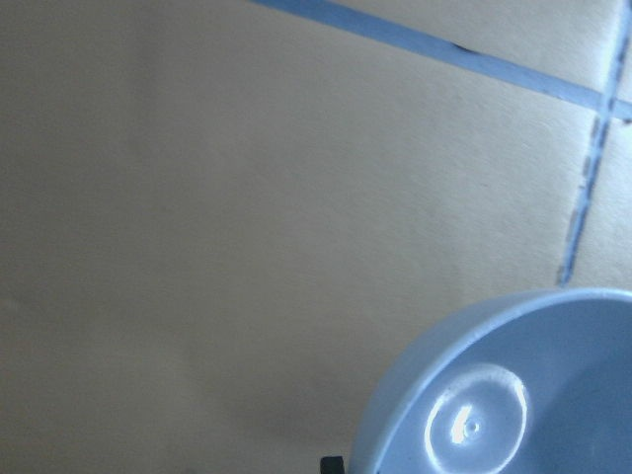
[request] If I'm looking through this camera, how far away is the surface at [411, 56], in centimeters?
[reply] 21.5 centimeters
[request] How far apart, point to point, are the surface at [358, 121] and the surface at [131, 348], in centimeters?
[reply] 14.1 centimeters
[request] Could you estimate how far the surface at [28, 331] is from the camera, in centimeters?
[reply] 18.3 centimeters
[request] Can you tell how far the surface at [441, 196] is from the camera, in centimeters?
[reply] 23.2 centimeters
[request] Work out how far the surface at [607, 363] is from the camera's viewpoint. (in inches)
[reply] 6.9 inches
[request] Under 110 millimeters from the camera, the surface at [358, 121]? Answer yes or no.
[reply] no
